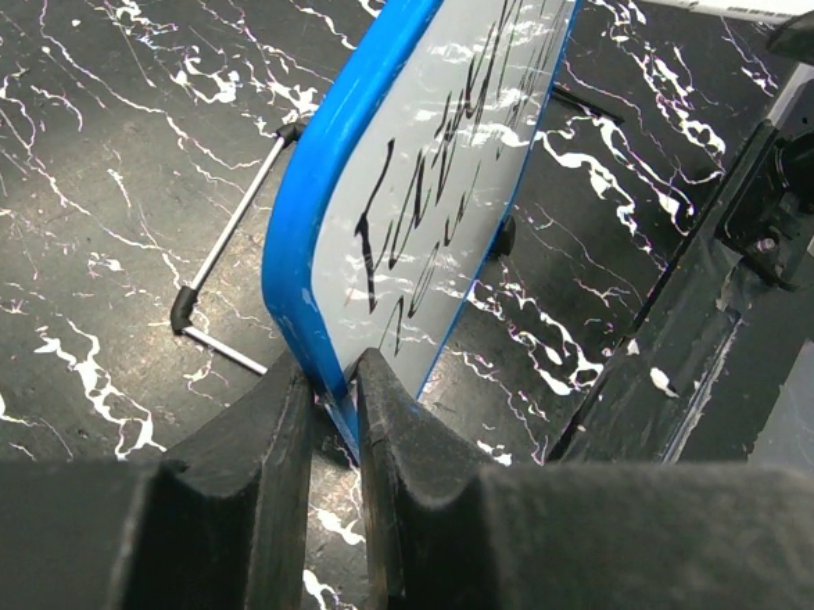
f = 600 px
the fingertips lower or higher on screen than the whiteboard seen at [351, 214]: Lower.
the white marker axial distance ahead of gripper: 125 mm.
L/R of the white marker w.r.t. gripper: Right.
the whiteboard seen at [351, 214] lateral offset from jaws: 4 mm to the right.
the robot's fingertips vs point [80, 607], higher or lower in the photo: Higher.
